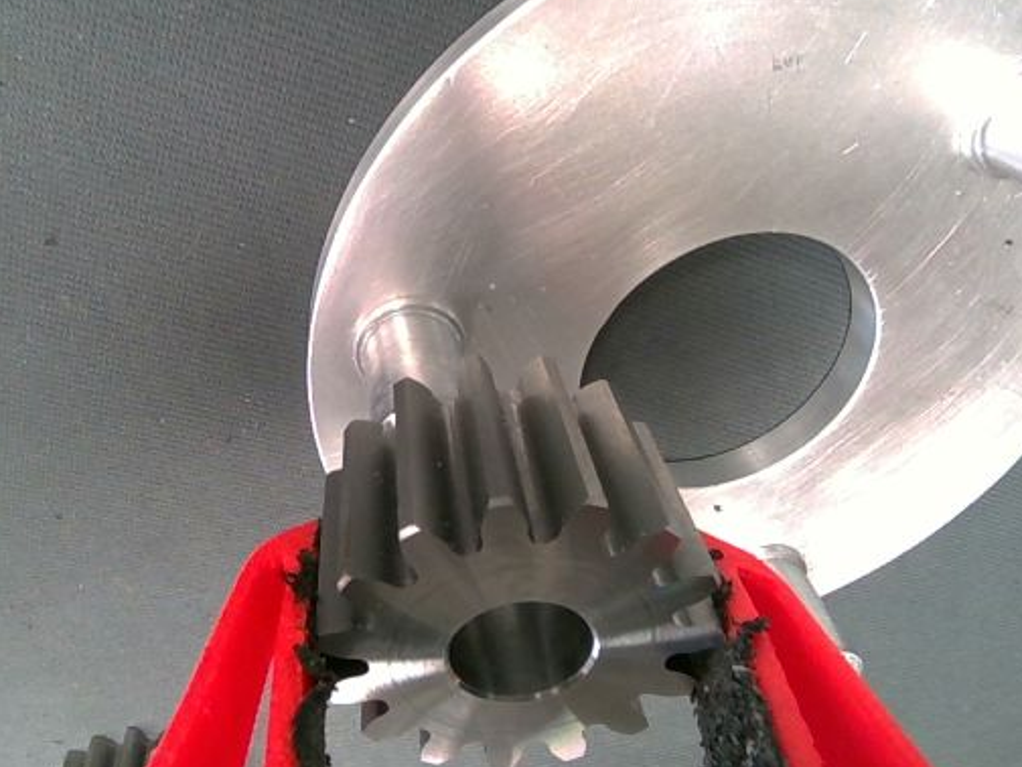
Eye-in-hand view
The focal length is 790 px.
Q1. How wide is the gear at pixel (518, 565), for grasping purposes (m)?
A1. 0.04 meters

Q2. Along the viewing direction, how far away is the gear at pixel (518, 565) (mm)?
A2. 74 millimeters

